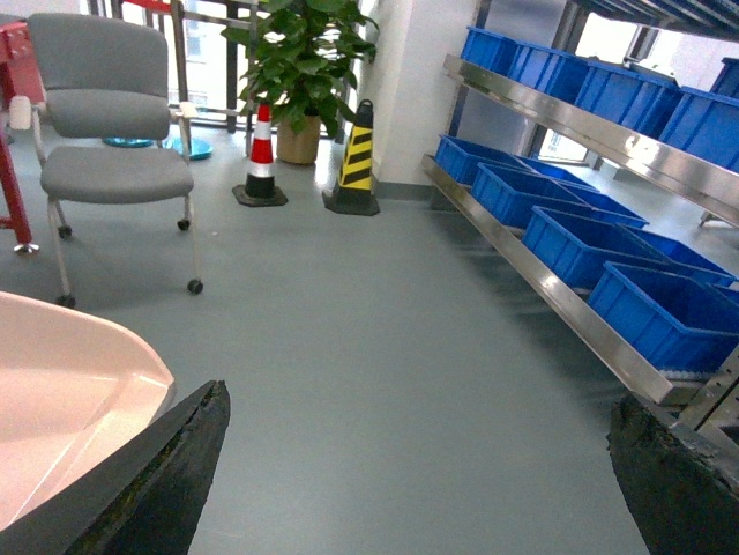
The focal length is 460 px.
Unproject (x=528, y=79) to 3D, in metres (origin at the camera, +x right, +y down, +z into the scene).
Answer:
(0.651, -0.911, 2.004)

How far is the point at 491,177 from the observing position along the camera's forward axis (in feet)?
7.479

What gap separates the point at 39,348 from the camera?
0.748 feet

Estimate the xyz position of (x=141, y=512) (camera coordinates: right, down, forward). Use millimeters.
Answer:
(-36, 34, 69)

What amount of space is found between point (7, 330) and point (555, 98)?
6.440 ft

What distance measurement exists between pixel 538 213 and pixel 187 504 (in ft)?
6.659

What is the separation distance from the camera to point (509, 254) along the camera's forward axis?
209.2 cm

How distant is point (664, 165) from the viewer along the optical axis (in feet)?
4.466

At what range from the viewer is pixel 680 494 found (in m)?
0.079

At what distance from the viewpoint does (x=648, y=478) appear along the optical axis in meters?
0.086

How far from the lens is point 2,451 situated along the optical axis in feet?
0.683

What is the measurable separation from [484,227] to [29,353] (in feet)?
7.229

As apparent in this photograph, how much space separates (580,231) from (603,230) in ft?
0.438

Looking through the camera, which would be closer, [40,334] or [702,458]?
[702,458]

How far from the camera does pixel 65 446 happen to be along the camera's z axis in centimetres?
21.3

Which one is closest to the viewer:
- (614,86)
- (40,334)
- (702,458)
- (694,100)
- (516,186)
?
(702,458)

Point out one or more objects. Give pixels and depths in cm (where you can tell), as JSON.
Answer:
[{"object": "red-white cone", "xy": [261, 162]}, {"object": "potted plant", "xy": [306, 58]}, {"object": "grey wheeled chair", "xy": [110, 126]}, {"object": "black-yellow cone", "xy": [356, 162], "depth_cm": 281.0}]

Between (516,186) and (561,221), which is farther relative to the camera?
(516,186)
